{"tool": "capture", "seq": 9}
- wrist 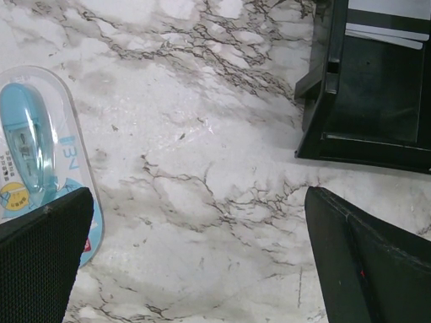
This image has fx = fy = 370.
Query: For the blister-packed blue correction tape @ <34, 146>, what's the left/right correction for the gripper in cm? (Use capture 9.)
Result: 13.1 cm left
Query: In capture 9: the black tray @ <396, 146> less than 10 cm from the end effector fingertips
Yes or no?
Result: no
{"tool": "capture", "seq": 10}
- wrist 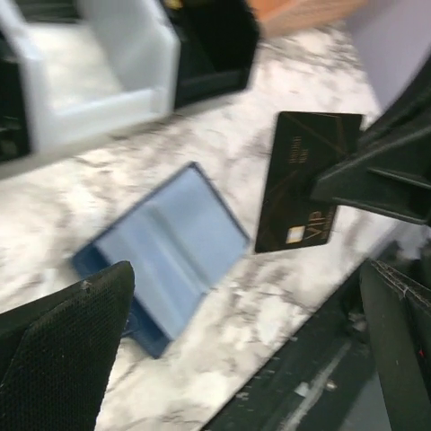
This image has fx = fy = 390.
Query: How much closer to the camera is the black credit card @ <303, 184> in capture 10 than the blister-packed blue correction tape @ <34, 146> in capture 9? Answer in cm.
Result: 6.3 cm
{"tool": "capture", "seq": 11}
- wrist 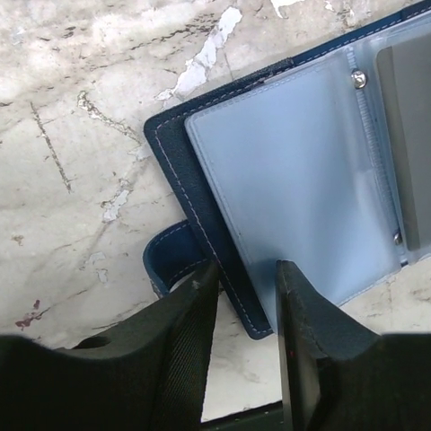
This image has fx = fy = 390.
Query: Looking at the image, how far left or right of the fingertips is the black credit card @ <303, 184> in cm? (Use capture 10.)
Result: 2.9 cm right
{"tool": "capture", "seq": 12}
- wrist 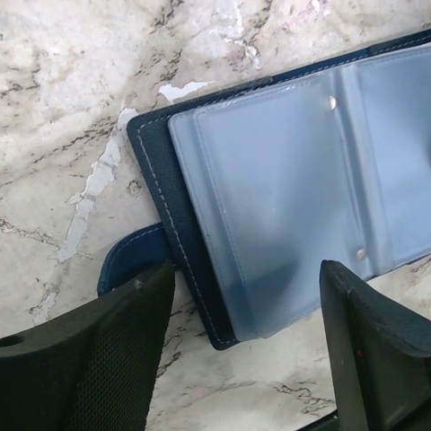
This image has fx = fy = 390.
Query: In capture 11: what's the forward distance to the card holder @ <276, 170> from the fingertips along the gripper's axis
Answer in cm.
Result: approximately 2.8 cm
